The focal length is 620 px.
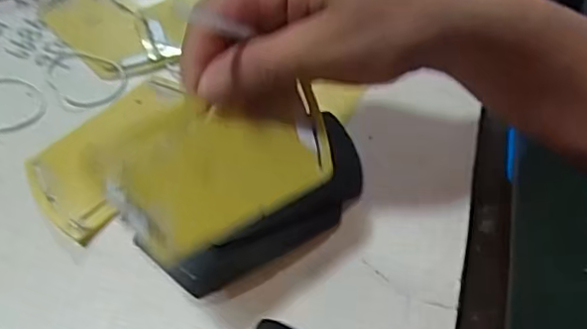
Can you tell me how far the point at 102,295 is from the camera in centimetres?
30.2

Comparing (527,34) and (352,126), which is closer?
(527,34)

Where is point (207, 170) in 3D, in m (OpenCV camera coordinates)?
(-0.036, 0.003, 0.264)

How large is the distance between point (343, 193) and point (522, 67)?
113 mm

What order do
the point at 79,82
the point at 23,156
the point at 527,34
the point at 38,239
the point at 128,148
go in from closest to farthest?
1. the point at 128,148
2. the point at 527,34
3. the point at 38,239
4. the point at 23,156
5. the point at 79,82

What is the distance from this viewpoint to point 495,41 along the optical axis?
278mm

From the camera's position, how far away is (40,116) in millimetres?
374

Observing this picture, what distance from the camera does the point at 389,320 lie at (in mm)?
299

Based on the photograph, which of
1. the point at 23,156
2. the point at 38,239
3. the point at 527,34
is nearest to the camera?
the point at 527,34

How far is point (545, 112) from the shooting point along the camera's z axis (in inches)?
12.35

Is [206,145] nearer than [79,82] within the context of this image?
Yes

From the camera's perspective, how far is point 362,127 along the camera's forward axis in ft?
1.225

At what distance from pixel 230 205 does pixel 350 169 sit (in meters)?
0.106

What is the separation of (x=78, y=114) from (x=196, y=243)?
0.534 feet

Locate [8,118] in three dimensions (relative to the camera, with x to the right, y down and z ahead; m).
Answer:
(-0.170, -0.027, 0.369)

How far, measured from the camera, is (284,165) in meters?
0.279

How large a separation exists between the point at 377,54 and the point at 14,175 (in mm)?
212

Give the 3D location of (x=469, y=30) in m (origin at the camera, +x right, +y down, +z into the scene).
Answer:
(0.077, -0.059, 0.271)

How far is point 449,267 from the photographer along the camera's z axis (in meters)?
0.321

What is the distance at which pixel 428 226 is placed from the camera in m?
0.337

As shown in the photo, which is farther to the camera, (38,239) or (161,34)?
(161,34)

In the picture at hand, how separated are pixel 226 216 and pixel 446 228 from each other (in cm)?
13.4

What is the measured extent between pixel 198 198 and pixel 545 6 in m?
0.185
